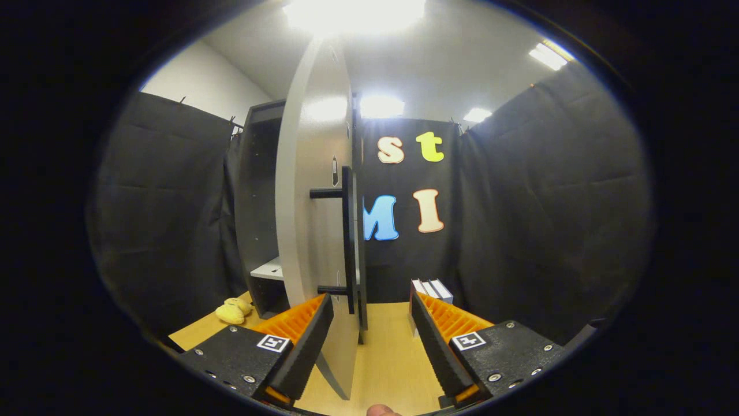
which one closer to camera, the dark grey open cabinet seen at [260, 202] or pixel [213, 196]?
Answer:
the dark grey open cabinet seen at [260, 202]
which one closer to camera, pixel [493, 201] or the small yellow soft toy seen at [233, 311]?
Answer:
the small yellow soft toy seen at [233, 311]
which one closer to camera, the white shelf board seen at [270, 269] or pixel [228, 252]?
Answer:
the white shelf board seen at [270, 269]
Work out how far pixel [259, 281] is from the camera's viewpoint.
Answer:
53.8 cm
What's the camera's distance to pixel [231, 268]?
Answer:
89.4 cm
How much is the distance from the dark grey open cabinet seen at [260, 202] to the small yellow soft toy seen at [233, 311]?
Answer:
53.7 cm
